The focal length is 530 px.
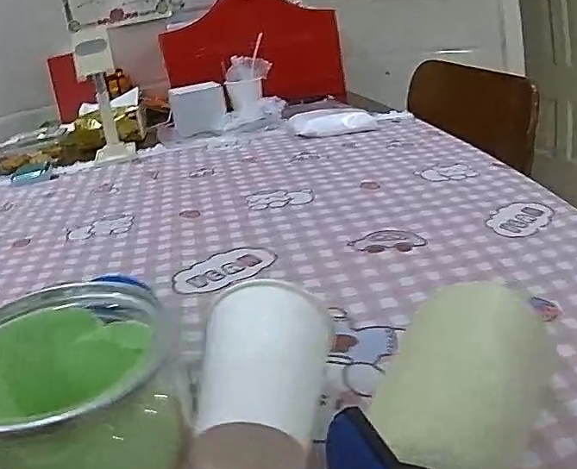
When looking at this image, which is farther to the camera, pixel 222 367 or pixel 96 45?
pixel 96 45

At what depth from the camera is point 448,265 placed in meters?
0.43

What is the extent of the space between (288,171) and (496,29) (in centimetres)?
111.9

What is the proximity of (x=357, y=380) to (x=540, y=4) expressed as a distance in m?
2.31

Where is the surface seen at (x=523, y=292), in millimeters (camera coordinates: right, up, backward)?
(182, -39, -377)

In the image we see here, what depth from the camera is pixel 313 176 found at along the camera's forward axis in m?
0.67

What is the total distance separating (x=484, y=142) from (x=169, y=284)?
0.66 m

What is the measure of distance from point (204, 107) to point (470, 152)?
50.4 cm

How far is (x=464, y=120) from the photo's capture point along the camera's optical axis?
0.95 metres

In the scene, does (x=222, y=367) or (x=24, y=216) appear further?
(x=24, y=216)

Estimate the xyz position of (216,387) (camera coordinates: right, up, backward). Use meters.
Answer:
(-0.031, -0.069, -0.232)

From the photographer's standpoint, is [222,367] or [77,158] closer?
[222,367]

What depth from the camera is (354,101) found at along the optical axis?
1120 mm

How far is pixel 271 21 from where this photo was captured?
112.4 centimetres

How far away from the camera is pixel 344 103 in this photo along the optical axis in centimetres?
112.4

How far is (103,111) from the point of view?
86.3cm

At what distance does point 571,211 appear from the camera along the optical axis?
502 mm

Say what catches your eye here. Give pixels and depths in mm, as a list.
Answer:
- cream roll (466, 398): 187 mm
